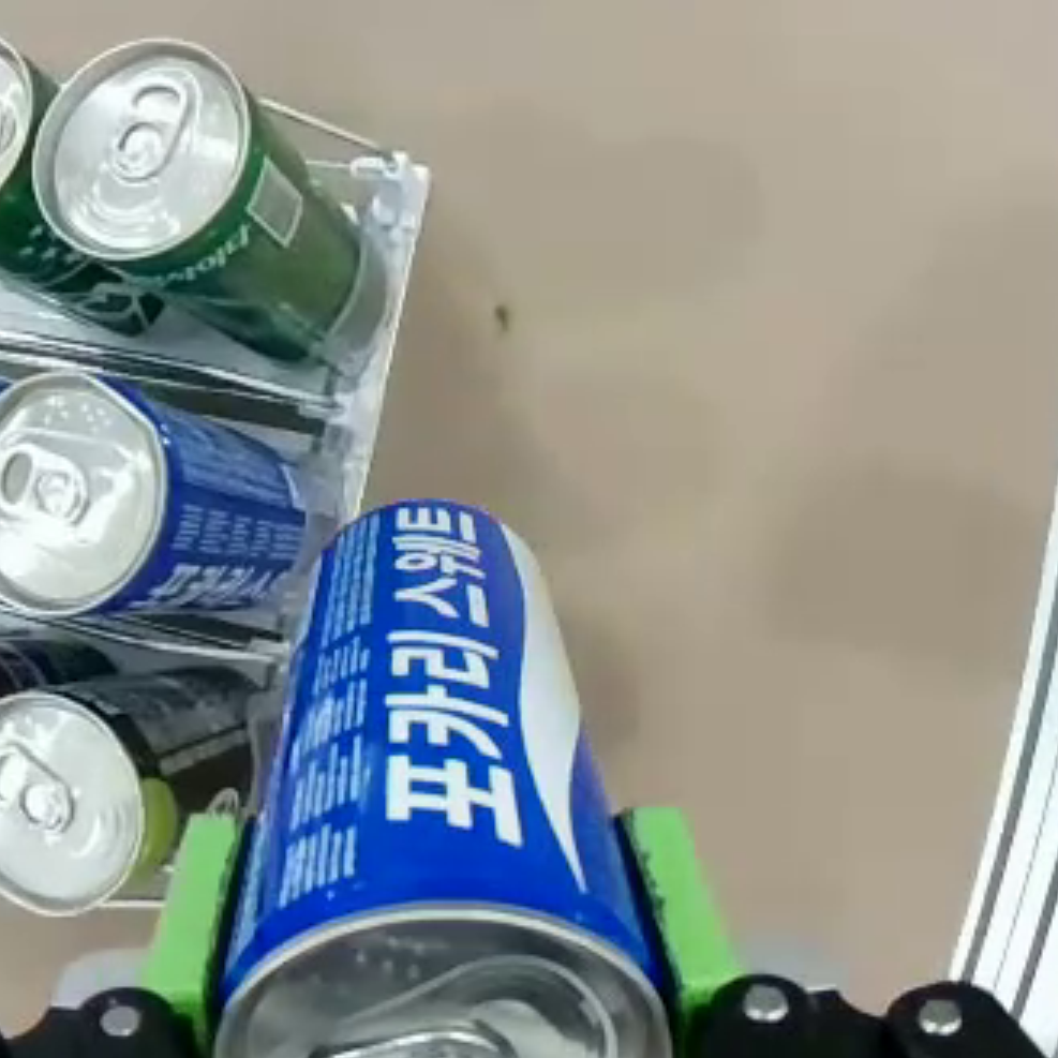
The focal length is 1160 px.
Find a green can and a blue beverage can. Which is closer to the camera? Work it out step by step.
Green can: at (168, 175), depth ≈ 23.8 cm
Blue beverage can: at (442, 1030), depth ≈ 11.0 cm
Compare the depths: 11.0 < 23.8
Closer: blue beverage can
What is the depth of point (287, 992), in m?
0.11
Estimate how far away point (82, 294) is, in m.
0.30
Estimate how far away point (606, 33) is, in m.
0.37
